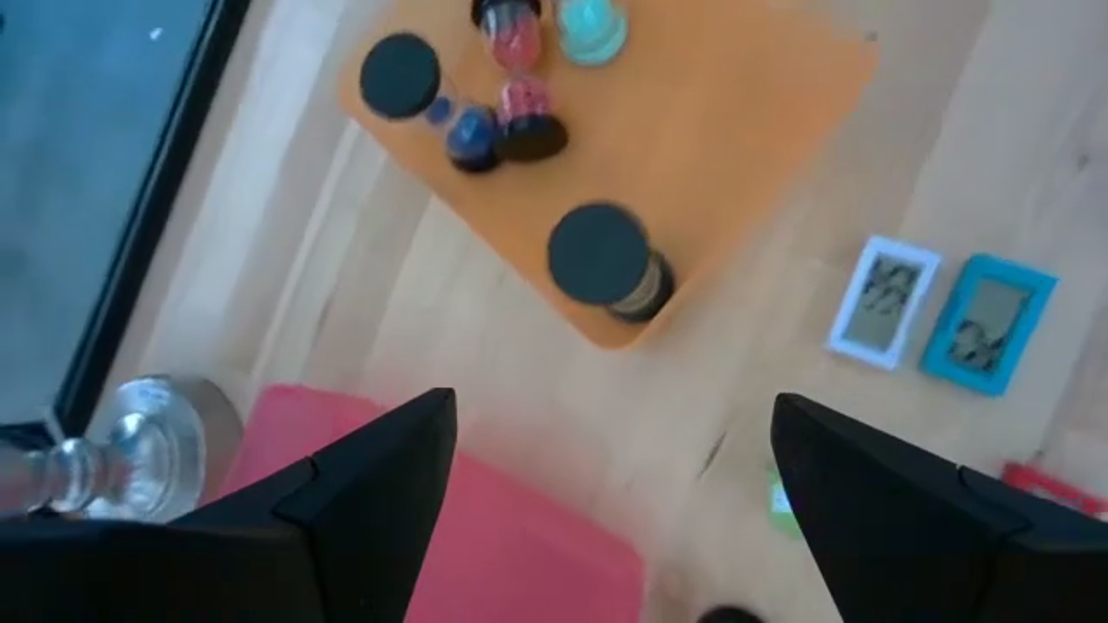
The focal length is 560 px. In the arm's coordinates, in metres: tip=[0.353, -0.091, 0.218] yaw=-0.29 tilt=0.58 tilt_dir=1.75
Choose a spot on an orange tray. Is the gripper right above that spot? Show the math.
Orange tray: pixel (760, 120)
Spot straight below the gripper: (689, 410)
Gap right in the image ≈ 0.048 m
Gap up in the image ≈ 0.168 m
Image right, in the arm's axes = (cos(yaw), sin(yaw)) = (cos(-0.29), sin(-0.29)) = (0.958, -0.286)
Image up, in the arm's axes = (-sin(yaw), cos(yaw)) = (0.286, 0.958)
Move = gap right * image right + gap up * image up = 0.048 * (0.958, -0.286) + 0.168 * (0.286, 0.958) = (0.094, 0.147) m
New position = tip + move = (0.353, -0.091) + (0.094, 0.147) = (0.447, 0.056) m
Distance to move = sqrt(0.094^2 + 0.147^2) = 0.174 m
Lined up (within 0.02 m)? 0.174 >= 0.02, so no
